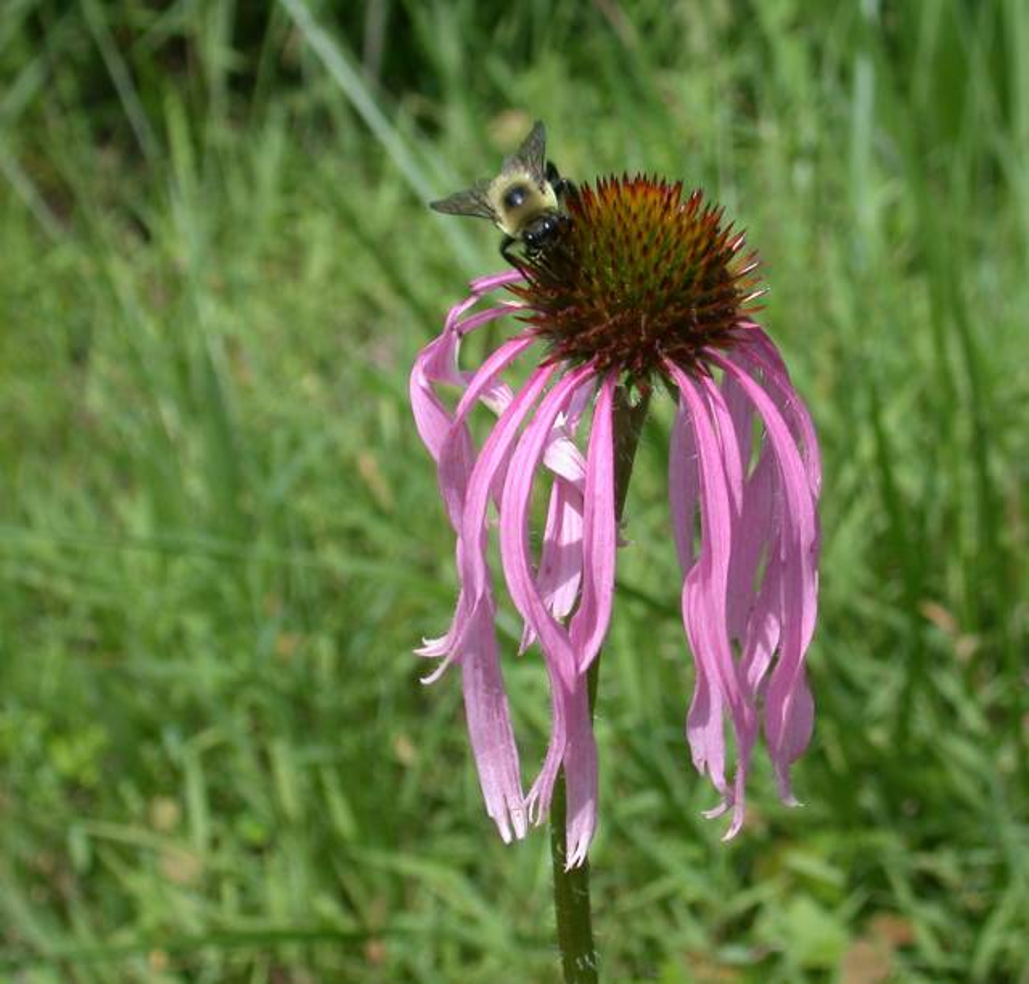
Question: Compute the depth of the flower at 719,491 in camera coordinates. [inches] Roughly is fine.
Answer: ~9 inches

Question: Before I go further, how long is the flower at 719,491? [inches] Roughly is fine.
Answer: ~3 inches

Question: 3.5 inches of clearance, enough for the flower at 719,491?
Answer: yes

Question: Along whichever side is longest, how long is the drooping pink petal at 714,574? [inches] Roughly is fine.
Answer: ~2 inches

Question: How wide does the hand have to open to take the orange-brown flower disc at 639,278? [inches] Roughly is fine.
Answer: ~1 inch

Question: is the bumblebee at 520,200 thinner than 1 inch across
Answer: yes

